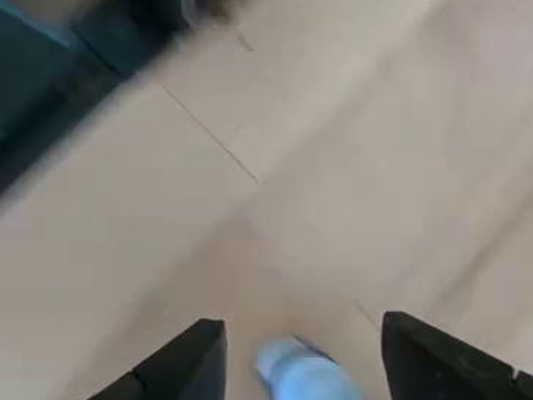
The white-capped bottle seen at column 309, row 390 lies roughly 0.5 inches from the fingertips.
